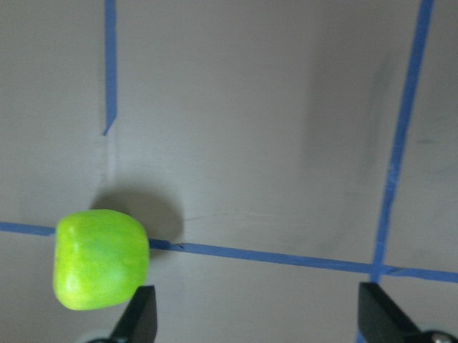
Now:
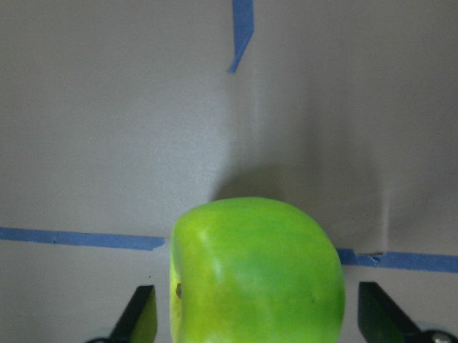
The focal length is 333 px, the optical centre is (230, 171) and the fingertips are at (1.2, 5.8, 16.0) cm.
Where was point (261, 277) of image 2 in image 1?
[97, 251]
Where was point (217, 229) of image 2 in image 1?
[78, 227]
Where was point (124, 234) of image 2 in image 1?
[30, 224]
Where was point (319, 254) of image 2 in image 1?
[133, 242]
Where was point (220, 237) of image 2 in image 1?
[79, 231]
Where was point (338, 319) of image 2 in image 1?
[138, 274]
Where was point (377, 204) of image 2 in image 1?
[182, 216]
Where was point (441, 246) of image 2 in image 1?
[216, 241]
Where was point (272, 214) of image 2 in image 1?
[110, 220]
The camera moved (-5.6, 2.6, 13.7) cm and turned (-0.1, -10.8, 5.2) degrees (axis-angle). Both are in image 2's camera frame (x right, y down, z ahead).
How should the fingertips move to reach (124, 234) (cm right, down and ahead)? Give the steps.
In image 1: (30, 224)
Lens distortion: small, but there's too little parallax to triangulate reliably
Depth by eye ≈ 21.1 cm
Right of the camera = (x - centre x) · depth / focal length = (124 - 230) · 21.1 / 333 = -6.7 cm
Down from the camera = (y - centre y) · depth / focal length = (234 - 171) · 21.1 / 333 = 4.0 cm
Offset = (right, down, depth) - fingertips = (-6.7, 4.0, 21.1) - (1.2, 5.8, 16.0) = (-7.9, -1.8, 5.1) cm
Between the fingers? no
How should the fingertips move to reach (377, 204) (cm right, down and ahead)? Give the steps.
In image 1: (182, 216)
Lens distortion: small
Without the rotation = (182, 216) rotated by (0.1, 10.8, -5.2) degrees = (249, 216)
Shift in x = 249 - 377 = -128 px
Pixels from centre = 249 - 230 = 19 px
Depth = (focal length · move right - pixels from centre · move ahead) / shift = (333 · (-5.6) - 19 · 13.7) / (-128) = (-1864.8 - 260.3) / (-128) = -2125.1 / (-128) = 16.6 cm
Right of the camera = (x - centre x) · depth / focal length = (377 - 230) · 16.6 / 333 = 7.3 cm
Down from the camera = (y - centre y) · depth / focal length = (204 - 171) · 16.6 / 333 = 1.6 cm
Offset = (right, down, depth) - fingertips = (7.3, 1.6, 16.6) - (1.2, 5.8, 16.0) = (6.1, -4.2, 0.6) cm
Between the fingers? no
